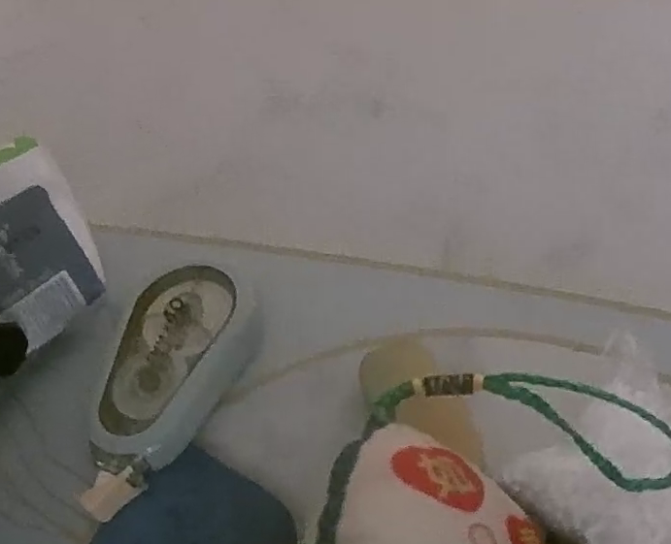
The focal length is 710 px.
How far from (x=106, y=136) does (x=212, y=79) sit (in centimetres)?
6.3

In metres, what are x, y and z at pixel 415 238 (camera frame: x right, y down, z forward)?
(0.030, -0.013, 0.273)

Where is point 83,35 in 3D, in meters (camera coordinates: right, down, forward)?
(-0.170, -0.162, 0.449)

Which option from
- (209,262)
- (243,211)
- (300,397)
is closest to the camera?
(300,397)

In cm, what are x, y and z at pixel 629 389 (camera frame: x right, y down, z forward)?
(8.9, 3.4, 20.5)

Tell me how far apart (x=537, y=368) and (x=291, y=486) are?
8.7 cm

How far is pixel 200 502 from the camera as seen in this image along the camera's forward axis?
21.0 centimetres

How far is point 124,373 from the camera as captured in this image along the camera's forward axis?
0.759ft

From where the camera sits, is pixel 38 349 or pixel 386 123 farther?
pixel 386 123

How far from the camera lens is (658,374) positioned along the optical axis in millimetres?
215

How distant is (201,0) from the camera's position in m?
0.450

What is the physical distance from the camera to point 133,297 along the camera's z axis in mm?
275

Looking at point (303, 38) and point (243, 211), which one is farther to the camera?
point (303, 38)

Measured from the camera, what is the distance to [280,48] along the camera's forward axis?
38.7cm

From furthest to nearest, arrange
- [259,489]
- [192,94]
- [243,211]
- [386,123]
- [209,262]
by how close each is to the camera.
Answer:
[192,94] → [386,123] → [243,211] → [209,262] → [259,489]

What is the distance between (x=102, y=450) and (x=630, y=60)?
0.997ft

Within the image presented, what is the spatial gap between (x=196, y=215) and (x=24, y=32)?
0.294 meters

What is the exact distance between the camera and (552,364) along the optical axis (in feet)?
0.739

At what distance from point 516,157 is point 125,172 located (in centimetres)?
17.7

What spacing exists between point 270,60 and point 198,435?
0.225 meters

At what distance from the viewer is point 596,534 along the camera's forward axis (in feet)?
0.561

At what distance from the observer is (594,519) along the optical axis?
0.570ft

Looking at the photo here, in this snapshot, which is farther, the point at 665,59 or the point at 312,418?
the point at 665,59
